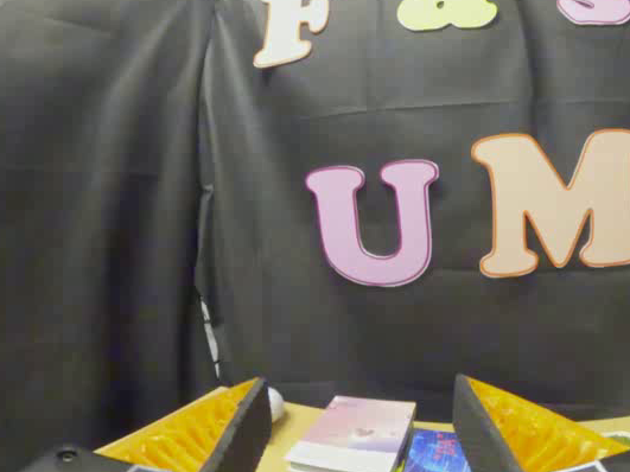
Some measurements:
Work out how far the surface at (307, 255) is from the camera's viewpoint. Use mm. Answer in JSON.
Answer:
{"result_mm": 921}
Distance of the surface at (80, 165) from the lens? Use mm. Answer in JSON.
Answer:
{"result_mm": 785}
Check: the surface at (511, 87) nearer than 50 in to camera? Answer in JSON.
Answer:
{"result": true}
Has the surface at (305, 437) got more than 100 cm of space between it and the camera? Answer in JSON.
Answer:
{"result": false}
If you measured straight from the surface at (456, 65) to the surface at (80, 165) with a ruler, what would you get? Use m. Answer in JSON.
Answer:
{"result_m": 0.893}
